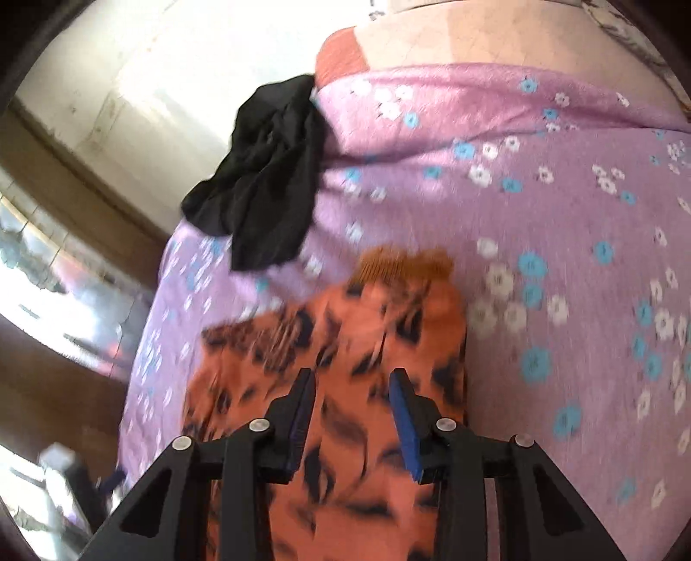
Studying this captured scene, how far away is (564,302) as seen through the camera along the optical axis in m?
0.147

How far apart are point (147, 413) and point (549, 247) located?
0.582 m

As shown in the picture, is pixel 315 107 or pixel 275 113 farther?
pixel 275 113

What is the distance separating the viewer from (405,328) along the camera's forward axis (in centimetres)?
15.3

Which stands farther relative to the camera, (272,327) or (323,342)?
(272,327)

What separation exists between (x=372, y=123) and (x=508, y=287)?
281 millimetres

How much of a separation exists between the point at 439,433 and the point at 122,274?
1.048 meters

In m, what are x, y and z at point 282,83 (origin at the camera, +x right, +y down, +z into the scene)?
(-0.115, -0.374, 0.323)

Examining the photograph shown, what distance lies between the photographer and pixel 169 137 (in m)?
0.573

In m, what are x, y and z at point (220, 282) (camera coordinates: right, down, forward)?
(-0.193, -0.032, 0.362)

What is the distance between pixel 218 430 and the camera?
180mm

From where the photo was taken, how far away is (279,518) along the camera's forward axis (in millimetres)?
121

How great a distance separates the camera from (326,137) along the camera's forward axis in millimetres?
337

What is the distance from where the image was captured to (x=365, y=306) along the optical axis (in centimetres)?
16.6

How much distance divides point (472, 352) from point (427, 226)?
124mm

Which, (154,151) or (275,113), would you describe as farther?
(154,151)

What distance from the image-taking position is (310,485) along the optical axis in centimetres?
12.5
